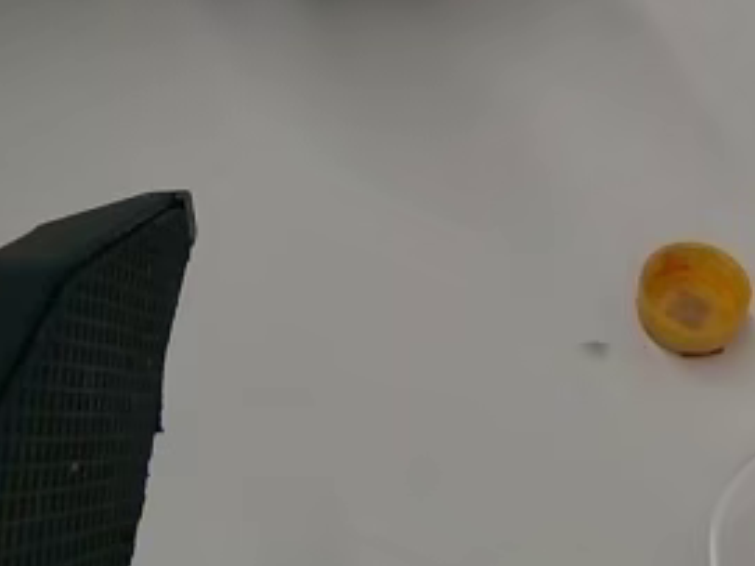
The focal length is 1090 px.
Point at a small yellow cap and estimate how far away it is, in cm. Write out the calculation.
Position in the image: (692, 285)
Edge pixels: (695, 243), (695, 355)
Span in pixels = 355 − 243 = 112 px
True span ≈ 3.0 cm
Depth = focal length × true span / span in pixels = 1090 × 3.0 / 112 = 29.2 cm
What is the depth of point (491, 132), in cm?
33.4
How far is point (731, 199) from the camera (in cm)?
33.0
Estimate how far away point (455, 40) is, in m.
0.357
